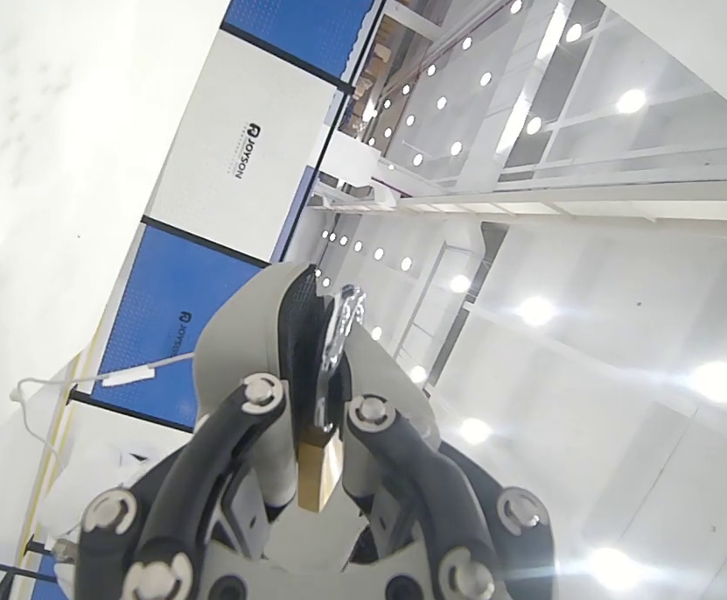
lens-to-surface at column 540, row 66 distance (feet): 24
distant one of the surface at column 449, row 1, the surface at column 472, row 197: surface at column 449, row 1
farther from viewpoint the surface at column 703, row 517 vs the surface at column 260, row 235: surface at column 703, row 517
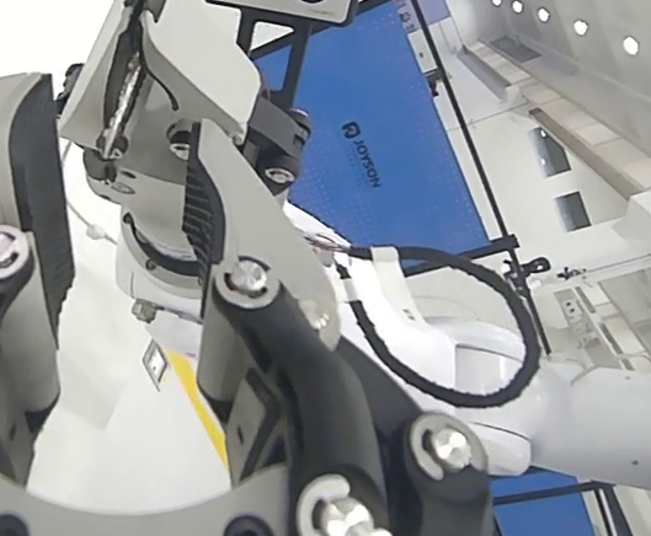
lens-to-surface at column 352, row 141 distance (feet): 10
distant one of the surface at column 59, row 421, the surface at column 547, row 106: surface at column 547, row 106
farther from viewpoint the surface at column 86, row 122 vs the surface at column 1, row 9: surface at column 1, row 9
